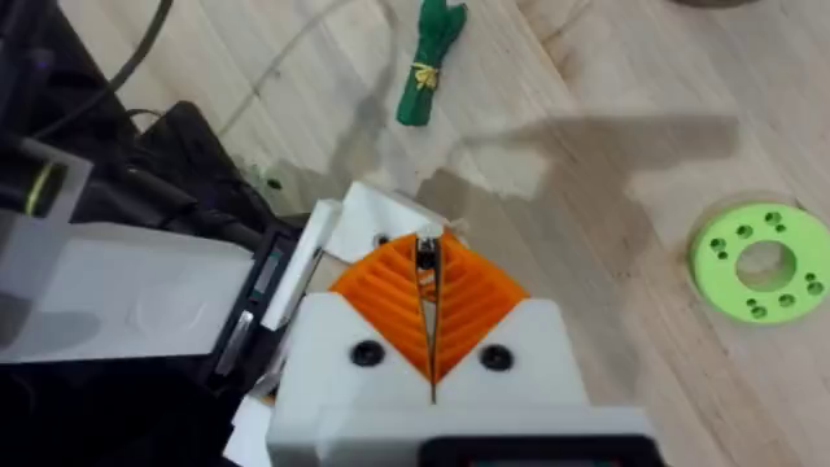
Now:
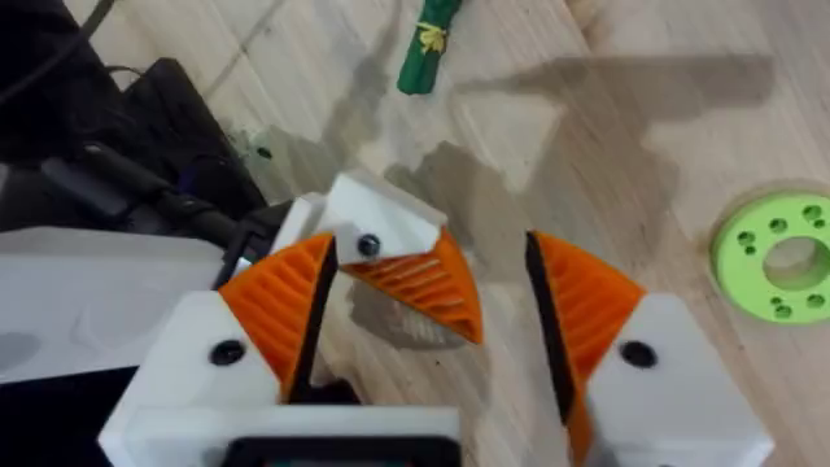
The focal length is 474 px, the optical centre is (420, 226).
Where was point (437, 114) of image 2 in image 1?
[433, 144]
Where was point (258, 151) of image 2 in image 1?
[269, 182]
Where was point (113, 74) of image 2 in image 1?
[134, 117]
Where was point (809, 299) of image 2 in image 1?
[781, 298]
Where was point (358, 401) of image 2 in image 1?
hidden
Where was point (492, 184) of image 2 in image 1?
[485, 206]
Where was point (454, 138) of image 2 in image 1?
[450, 164]
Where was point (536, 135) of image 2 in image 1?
[523, 159]
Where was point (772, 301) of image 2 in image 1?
[748, 303]
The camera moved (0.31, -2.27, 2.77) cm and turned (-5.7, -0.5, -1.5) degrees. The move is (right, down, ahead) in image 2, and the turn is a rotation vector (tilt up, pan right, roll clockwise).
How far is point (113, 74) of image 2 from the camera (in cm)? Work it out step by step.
Same point in image 1: (134, 117)
Lens distortion: small
With the camera's turn undone = (134, 117) rotated by (5.7, 0.5, 1.5) degrees = (135, 59)
Parallax in x = 135 - 113 = 22 px
Pixels from centre = 135 - 420 = -285 px
Depth = (focal length · move right - pixels from centre · move ahead) / parallax = (474 · 0.31 - (-285) · 2.77) / 22 = (146.94 - (-789.45)) / 22 = 936.39 / 22 = 42.6 cm
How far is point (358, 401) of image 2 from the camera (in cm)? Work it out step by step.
Same point in image 1: hidden, so can't triangulate
Depth ≈ 45.5 cm
